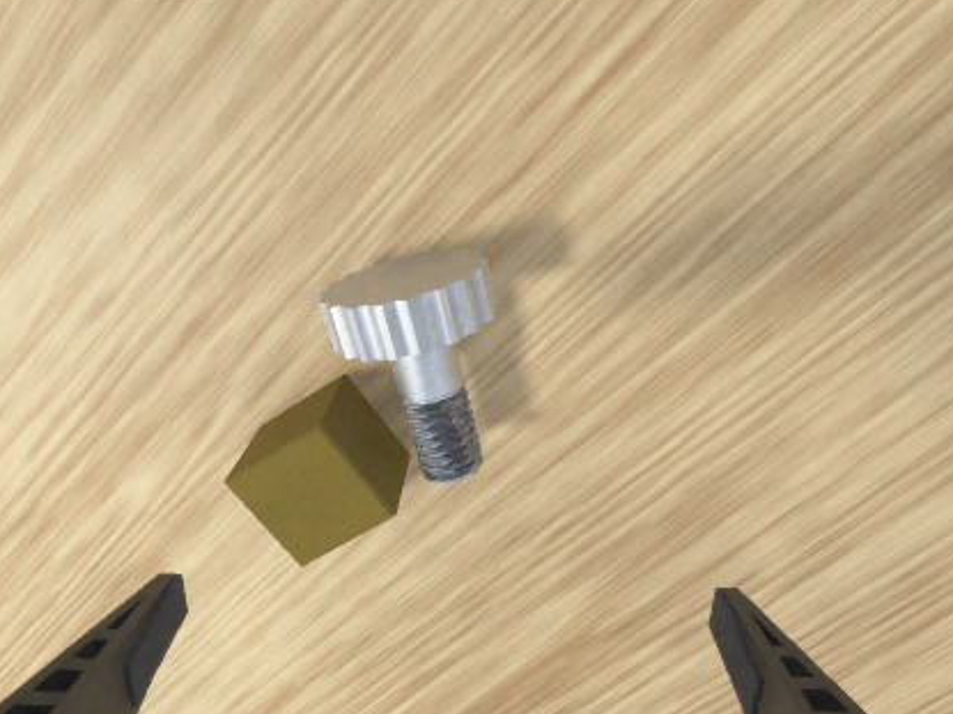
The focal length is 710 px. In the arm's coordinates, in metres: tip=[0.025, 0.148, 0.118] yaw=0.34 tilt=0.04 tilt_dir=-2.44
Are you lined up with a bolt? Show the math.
Bolt: pixel (421, 320)
Going straight down, the gripper lands at: (474, 348)
Gap right in the image ~ -0.012 m
Gap up in the image ~ 0.026 m
Image right, in the arm's axes = (cos(yaw), sin(yaw)) = (cos(0.34), sin(0.34)) = (0.943, 0.333)
Image up, in the arm's axes = (-sin(yaw), cos(yaw)) = (-0.333, 0.943)
Move = gap right * image right + gap up * image up = -0.012 * (0.943, 0.333) + 0.026 * (-0.333, 0.943) = (-0.020, 0.021) m
Target = tip + move = (0.025, 0.148) + (-0.020, 0.021) = (0.005, 0.169) m
Length of the move = sqrt((-0.020)**2 + 0.021**2) = 0.029 m
Lined up (within 0.02 m)? 0.029 >= 0.02, so no
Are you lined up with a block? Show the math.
Block: pixel (322, 471)
Going straight down, the gripper lands at: (474, 348)
Gap right in the image ~ -0.043 m
Gap up in the image ~ -0.025 m
Image right, in the arm's axes = (cos(yaw), sin(yaw)) = (cos(0.34), sin(0.34)) = (0.943, 0.333)
Image up, in the arm's axes = (-sin(yaw), cos(yaw)) = (-0.333, 0.943)
Move = gap right * image right + gap up * image up = -0.043 * (0.943, 0.333) + (-0.025) * (-0.333, 0.943) = (-0.032, -0.038) m
Target = tip + move = (0.025, 0.148) + (-0.032, -0.038) = (-0.007, 0.110) m
Length of the move = sqrt((-0.032)**2 + (-0.038)**2) = 0.050 m
Lined up (within 0.02 m)? 0.050 >= 0.02, so no
